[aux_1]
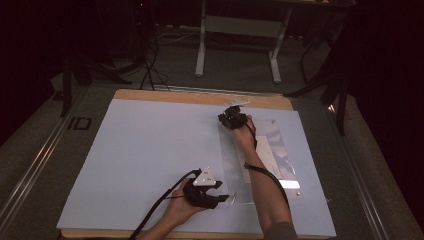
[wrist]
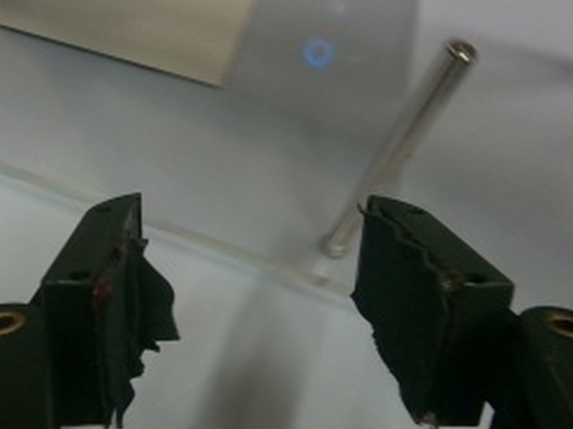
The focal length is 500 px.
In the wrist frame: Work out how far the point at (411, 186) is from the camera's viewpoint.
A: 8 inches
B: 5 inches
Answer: A: 8 inches
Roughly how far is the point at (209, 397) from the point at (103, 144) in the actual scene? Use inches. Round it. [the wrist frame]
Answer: 4 inches.
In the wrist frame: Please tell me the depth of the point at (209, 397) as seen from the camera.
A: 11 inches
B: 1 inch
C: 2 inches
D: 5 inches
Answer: D: 5 inches
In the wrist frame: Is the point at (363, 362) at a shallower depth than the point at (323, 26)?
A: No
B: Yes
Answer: B: Yes
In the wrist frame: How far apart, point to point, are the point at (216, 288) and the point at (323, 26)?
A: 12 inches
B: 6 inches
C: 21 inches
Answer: B: 6 inches
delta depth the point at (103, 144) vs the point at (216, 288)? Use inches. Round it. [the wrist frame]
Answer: 1 inch.
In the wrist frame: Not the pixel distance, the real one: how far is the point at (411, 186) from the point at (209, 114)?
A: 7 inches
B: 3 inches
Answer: B: 3 inches
